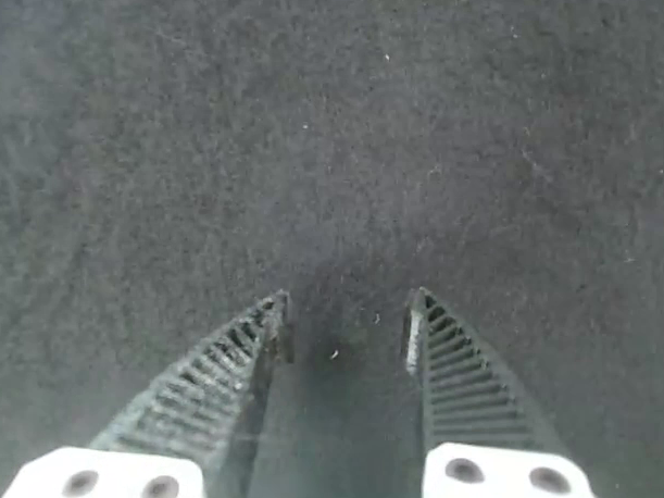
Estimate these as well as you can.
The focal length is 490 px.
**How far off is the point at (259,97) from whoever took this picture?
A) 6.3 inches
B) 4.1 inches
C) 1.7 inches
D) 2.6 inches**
A)

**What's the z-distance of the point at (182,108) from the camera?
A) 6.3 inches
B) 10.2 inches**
A)

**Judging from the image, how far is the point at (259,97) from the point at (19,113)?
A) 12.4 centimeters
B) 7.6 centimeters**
B)

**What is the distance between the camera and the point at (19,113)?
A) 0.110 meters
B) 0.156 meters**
B)

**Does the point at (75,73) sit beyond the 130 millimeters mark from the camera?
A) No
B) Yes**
B)

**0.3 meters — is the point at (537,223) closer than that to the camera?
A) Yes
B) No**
A)

